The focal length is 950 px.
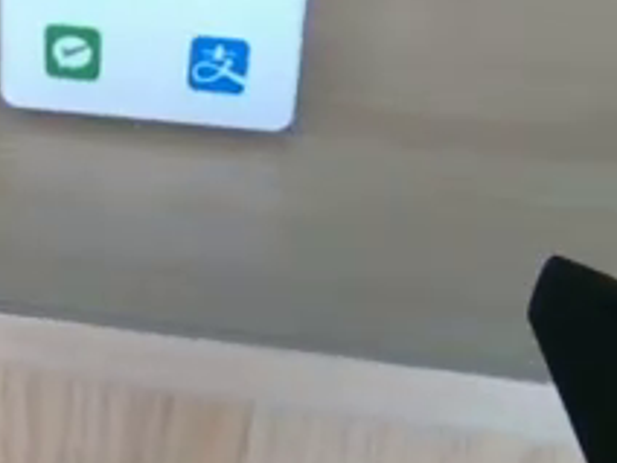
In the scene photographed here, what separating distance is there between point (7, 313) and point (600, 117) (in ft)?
0.773

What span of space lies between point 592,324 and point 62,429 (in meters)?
0.183

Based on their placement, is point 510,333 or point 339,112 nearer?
point 510,333

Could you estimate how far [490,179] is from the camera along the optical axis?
345 mm

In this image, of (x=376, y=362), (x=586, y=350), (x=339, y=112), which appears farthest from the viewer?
(x=339, y=112)

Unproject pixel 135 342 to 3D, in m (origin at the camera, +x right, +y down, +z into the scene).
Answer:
(-0.048, 0.030, 0.254)

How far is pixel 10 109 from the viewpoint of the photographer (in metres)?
0.333

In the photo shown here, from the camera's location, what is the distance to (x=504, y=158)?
1.165 feet

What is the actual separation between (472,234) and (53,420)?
144 mm

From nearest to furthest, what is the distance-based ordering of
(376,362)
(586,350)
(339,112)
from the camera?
1. (586,350)
2. (376,362)
3. (339,112)

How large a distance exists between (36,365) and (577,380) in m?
0.169

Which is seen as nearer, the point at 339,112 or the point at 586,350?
the point at 586,350

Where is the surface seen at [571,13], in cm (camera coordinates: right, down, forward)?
(10.6, -9.1, 44.7)

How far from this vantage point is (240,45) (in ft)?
0.973

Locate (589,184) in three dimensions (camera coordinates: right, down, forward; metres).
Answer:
(0.090, -0.014, 0.349)

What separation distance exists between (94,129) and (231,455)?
0.419ft

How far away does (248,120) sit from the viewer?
31.0cm

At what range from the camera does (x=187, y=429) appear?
265 mm

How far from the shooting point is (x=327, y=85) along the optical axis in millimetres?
377

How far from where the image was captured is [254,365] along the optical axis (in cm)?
25.6

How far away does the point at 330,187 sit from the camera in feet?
1.076

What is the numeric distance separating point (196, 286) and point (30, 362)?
0.054m

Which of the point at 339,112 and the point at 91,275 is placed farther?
the point at 339,112
